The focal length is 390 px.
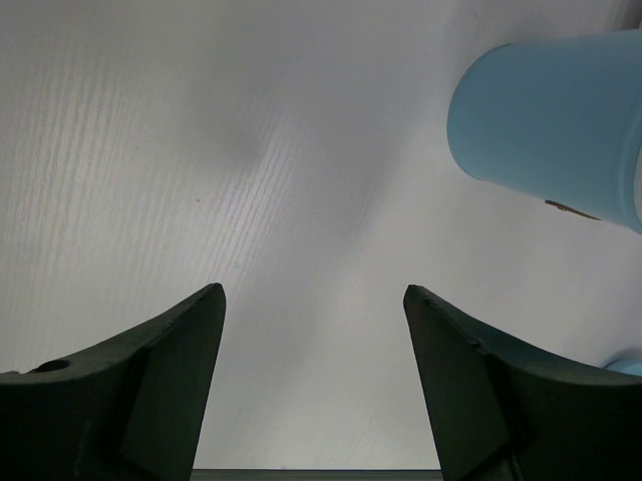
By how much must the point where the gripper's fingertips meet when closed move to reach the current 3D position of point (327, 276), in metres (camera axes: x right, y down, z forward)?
(0.006, 0.006, 0.165)

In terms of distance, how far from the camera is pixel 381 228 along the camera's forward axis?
12.36 inches

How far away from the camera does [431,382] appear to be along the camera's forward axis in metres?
0.12

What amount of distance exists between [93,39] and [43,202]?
98 mm

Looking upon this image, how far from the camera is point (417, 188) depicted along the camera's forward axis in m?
0.31

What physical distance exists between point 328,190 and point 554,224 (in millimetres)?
241

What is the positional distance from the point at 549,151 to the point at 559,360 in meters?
0.18

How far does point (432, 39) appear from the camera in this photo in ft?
0.89

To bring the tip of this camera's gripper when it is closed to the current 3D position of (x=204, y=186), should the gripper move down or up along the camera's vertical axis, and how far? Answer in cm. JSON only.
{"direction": "up", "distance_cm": 5.7}

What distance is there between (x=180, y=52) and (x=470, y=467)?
241 millimetres

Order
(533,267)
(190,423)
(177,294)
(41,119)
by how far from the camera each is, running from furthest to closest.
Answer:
1. (533,267)
2. (177,294)
3. (41,119)
4. (190,423)

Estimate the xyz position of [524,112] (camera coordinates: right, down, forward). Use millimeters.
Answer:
(122, -80, 235)

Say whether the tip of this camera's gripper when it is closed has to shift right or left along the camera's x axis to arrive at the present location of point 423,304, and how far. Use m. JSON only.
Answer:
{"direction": "right", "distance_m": 0.035}

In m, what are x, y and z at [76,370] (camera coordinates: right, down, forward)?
(-0.044, 0.023, 0.070)

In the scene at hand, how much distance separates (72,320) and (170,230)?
0.293ft

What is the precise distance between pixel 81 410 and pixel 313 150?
23.2 centimetres

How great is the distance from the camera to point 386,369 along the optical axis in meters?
0.38

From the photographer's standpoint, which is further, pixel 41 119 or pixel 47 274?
pixel 47 274

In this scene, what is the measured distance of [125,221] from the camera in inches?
9.77

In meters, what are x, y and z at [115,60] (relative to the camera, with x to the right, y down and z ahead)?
(-0.115, -0.102, 0.215)

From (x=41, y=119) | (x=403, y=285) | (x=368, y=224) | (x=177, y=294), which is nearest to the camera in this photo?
(x=41, y=119)

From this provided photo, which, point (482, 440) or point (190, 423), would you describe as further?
point (190, 423)

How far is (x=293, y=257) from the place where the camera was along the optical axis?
297 mm

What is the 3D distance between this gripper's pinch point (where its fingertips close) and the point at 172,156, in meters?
0.15

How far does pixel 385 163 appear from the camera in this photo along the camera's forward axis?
29.4 centimetres

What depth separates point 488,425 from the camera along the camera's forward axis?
81 millimetres

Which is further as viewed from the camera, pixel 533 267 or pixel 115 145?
pixel 533 267
